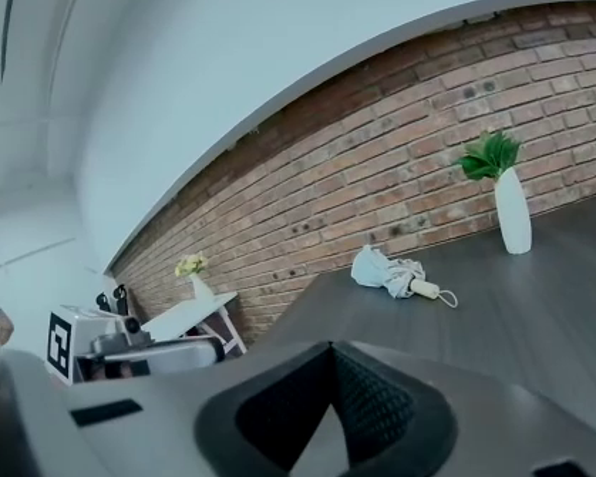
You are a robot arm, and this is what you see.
<question>Tell me which of the spot at (161,204) and the spot at (474,188) is more distant from the lens.
A: the spot at (161,204)
B: the spot at (474,188)</question>
<answer>A: the spot at (161,204)</answer>
<question>Need depth of the spot at (261,322) from the camera.
A: 1255 millimeters
B: 2759 millimeters</question>
<answer>A: 1255 millimeters</answer>
<question>in the picture how much farther away the spot at (181,90) is than the spot at (367,84)
A: 691 millimeters
B: 266 millimeters
C: 165 millimeters
D: 429 millimeters</question>
<answer>B: 266 millimeters</answer>
<question>Measure how far the spot at (181,90) and the spot at (367,292) are from each other.
A: 294 millimeters
B: 596 millimeters
C: 145 millimeters
D: 1206 millimeters</question>
<answer>D: 1206 millimeters</answer>
<question>Need depth of the spot at (367,292) from the camera.
A: 397 millimeters
B: 580 millimeters</question>
<answer>B: 580 millimeters</answer>
<question>Give the depth of the spot at (438,81) relative to the camera.
A: 1036 millimeters
B: 503 millimeters
C: 722 millimeters
D: 350 millimeters</question>
<answer>B: 503 millimeters</answer>
